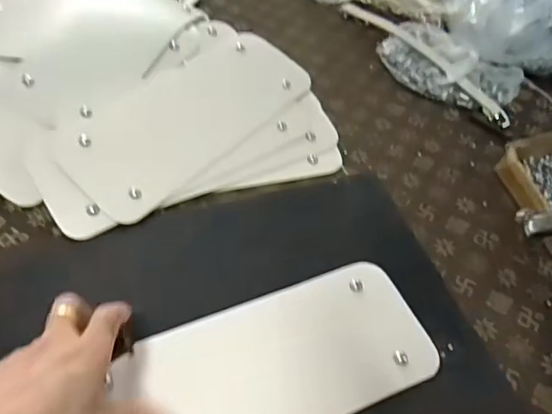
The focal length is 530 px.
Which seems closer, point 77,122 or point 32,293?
point 32,293

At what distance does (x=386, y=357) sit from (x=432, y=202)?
0.201 metres

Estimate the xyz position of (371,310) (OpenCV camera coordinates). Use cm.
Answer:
(8.7, 9.4, 48.1)

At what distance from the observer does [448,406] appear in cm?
43.3

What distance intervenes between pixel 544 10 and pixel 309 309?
0.420 m

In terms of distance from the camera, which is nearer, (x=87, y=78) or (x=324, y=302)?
(x=324, y=302)

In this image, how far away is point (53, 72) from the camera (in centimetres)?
59.4

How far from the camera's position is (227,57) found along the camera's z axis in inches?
25.58

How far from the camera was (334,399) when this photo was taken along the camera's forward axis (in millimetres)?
448

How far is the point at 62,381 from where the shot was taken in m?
0.319

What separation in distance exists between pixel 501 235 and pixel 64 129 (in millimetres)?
468

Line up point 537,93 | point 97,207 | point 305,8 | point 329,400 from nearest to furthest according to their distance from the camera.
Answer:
1. point 329,400
2. point 97,207
3. point 537,93
4. point 305,8

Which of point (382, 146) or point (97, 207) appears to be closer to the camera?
point (97, 207)

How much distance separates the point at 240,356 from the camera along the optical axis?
18.30 inches

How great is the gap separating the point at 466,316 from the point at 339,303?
120 mm

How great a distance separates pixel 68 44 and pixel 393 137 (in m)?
0.403

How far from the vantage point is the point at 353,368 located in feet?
1.499

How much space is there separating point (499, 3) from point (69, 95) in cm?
51.5

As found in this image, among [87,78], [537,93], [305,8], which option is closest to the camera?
[87,78]

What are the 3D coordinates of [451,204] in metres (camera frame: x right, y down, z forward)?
(0.192, -0.003, 0.581)

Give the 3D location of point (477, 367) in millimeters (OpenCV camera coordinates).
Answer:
(175, 140, 461)

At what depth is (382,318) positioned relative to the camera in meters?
0.476

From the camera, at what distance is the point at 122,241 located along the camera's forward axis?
51.5 cm
